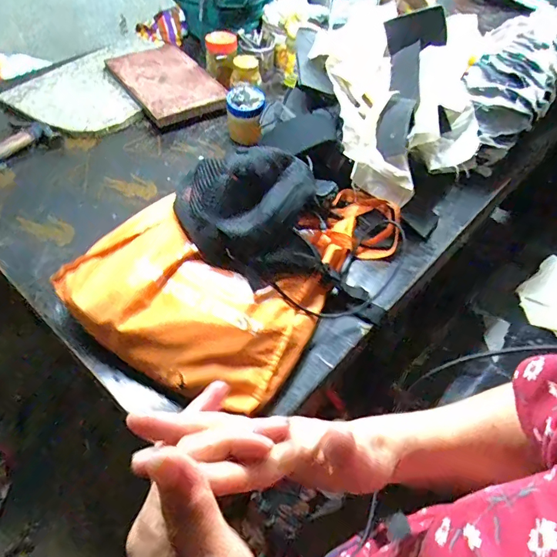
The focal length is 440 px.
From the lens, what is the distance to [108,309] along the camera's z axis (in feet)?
1.776

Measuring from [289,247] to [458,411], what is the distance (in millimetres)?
319

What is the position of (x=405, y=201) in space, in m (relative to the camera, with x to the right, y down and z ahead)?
(0.214, -0.130, 0.740)

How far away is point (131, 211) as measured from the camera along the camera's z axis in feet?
2.547

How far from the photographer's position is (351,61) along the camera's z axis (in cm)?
83.4

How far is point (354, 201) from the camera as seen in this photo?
0.768 m

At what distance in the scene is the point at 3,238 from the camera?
699 mm

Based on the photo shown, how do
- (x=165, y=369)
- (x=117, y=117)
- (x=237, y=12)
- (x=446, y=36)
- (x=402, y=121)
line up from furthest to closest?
(x=237, y=12) > (x=117, y=117) > (x=446, y=36) > (x=402, y=121) > (x=165, y=369)

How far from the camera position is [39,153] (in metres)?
0.853

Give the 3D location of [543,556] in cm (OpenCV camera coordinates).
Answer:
(12.4, 13.0, 20.5)

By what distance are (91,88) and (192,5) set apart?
39.3cm

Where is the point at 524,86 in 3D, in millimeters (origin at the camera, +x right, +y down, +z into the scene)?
(470, -366, 834)

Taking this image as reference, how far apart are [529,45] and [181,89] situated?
0.723m

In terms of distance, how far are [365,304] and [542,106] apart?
59.8 centimetres

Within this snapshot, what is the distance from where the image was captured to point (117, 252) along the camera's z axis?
594 mm

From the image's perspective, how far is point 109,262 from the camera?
585mm

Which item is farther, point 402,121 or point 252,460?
point 402,121

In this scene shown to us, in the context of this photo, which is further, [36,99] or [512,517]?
[36,99]

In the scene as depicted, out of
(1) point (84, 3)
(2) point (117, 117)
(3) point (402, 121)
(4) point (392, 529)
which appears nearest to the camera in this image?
(4) point (392, 529)

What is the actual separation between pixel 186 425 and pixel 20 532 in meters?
1.176

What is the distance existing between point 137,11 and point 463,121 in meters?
1.496

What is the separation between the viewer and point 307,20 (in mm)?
1040
